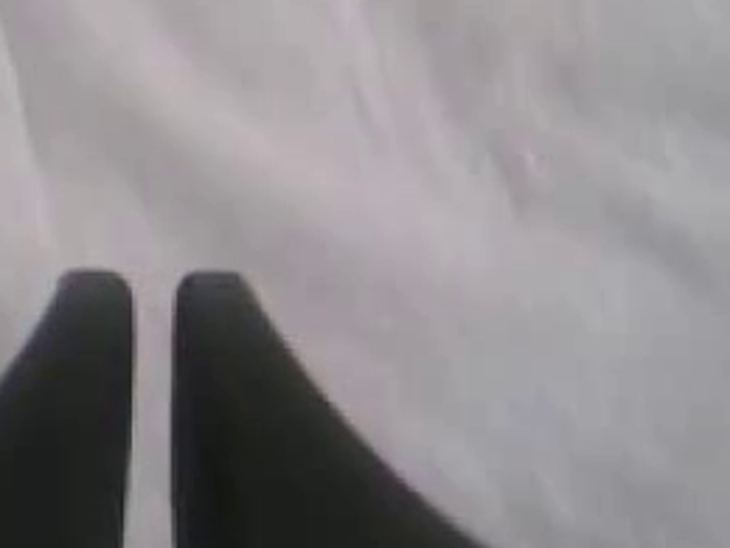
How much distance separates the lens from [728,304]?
0.300 metres

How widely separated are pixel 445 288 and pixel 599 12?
7.2cm

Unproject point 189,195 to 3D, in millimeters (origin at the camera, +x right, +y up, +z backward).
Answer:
(-32, 14, -253)

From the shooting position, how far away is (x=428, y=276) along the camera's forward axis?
0.893ft

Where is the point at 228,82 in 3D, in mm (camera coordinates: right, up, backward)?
(-25, 36, -259)

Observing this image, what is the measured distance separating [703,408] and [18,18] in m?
0.155

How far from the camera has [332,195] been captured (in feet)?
0.873

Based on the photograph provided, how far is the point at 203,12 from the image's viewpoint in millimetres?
257

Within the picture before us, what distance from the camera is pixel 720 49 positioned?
310 millimetres

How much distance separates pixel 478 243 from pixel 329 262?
32 mm

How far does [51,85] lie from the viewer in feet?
0.801

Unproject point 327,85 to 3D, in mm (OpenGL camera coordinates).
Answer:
(-7, 36, -268)

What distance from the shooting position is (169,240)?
9.87 inches

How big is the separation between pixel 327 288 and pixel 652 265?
72 mm

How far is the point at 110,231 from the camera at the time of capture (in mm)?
246

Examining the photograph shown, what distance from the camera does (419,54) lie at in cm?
27.8

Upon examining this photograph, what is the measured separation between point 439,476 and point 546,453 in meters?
0.023

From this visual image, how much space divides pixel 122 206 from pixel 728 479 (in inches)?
5.21
